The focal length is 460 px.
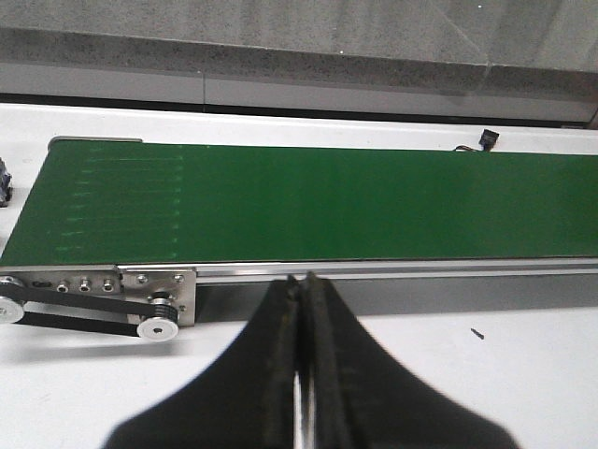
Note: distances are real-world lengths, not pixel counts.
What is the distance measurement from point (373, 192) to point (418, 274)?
0.089m

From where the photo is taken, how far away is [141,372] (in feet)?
1.115

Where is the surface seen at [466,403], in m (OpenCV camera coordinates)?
(0.129, 0.153, 0.359)

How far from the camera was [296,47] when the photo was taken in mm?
583

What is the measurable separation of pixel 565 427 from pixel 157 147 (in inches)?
16.21

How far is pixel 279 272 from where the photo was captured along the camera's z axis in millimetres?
350

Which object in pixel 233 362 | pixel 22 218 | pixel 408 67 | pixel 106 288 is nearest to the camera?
pixel 233 362

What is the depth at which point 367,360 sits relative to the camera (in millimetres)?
75

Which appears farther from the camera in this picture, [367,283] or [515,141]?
[515,141]

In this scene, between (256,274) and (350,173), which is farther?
(350,173)

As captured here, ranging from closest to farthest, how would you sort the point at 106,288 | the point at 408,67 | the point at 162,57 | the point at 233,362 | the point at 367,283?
1. the point at 233,362
2. the point at 106,288
3. the point at 367,283
4. the point at 162,57
5. the point at 408,67

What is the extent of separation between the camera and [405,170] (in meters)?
0.458

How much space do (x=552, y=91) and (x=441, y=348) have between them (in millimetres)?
471

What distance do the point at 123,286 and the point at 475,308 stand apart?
30.9 cm

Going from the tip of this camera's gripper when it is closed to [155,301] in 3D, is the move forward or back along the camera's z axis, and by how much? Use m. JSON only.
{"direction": "forward", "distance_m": 0.216}

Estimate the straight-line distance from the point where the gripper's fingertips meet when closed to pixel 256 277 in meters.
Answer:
0.235

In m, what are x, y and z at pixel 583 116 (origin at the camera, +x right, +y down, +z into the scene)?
(0.439, -0.138, 0.721)

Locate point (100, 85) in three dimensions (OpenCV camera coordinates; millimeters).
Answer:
(-249, -150, 580)

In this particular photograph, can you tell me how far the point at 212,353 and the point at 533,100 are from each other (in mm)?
588

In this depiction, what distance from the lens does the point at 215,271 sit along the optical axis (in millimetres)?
338

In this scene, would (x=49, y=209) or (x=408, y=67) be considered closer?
(x=49, y=209)

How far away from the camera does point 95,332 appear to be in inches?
12.82

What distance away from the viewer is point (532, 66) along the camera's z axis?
63.9 cm

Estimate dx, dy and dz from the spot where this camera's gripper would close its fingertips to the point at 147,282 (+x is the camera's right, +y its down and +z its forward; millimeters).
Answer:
(-108, 22, 213)

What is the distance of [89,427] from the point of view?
30.7cm

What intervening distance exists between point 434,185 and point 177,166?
0.799 ft

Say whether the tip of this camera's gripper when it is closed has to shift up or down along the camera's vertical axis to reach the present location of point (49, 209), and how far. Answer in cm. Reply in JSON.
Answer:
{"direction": "up", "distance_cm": 3.0}
